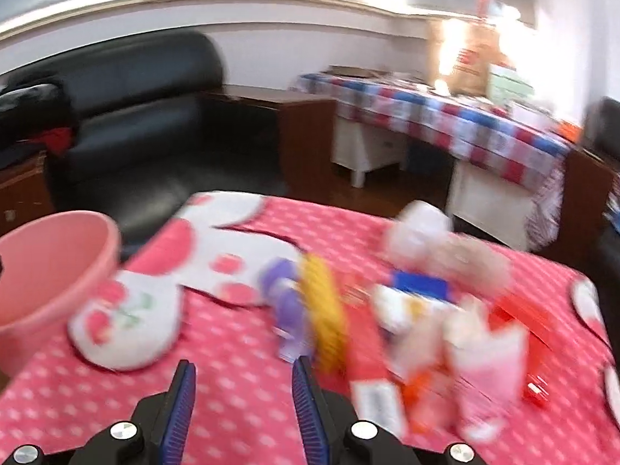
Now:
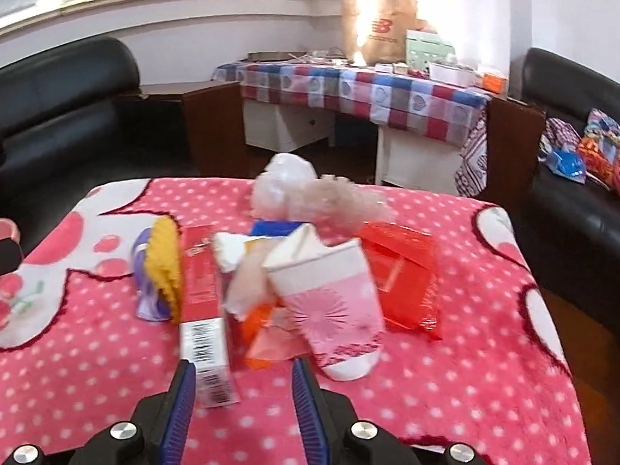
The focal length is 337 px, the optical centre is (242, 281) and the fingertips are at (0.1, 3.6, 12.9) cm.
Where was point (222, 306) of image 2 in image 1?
[386, 366]
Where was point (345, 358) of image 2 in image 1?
[478, 423]
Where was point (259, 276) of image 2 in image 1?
[433, 345]
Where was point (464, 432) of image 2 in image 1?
out of view
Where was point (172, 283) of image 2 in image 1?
[338, 335]
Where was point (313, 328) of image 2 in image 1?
[468, 398]
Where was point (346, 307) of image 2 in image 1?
[498, 382]
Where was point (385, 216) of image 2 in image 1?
[507, 282]
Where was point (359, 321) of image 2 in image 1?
[499, 393]
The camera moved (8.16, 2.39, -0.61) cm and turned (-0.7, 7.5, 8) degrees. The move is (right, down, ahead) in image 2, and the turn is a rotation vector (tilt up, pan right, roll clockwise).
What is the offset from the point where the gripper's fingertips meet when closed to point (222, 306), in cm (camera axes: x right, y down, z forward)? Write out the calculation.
Same point in image 1: (386, 366)
Lens distortion: too large to triangulate
Estimated depth ≈ 20.3 cm
Right of the camera = (x - centre x) * depth / focal length = (222 - 242) * 20.3 / 337 = -1.2 cm
Down from the camera = (y - centre y) * depth / focal length = (306 - 281) * 20.3 / 337 = 1.5 cm
From the fingertips = (right, down, depth) - fingertips = (-1.2, 1.5, 20.3) - (0.1, 3.6, 12.9) = (-1.3, -2.1, 7.4) cm
Between the fingers? no
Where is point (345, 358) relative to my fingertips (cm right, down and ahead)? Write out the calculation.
Same point in image 1: (478, 423)
Lens distortion: too large to triangulate
Estimated depth ≈ 18.9 cm
Right of the camera ≈ 6.1 cm
Down from the camera ≈ 4.6 cm
From the fingertips = (right, down, depth) - fingertips = (6.1, 4.6, 18.9) - (0.1, 3.6, 12.9) = (6.0, 1.0, 6.0) cm
Between the fingers? no
